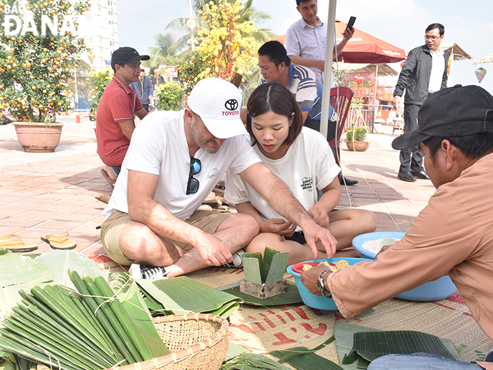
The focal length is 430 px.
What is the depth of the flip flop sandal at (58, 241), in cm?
295.9
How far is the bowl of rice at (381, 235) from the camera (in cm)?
260.7
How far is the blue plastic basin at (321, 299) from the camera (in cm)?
203.7
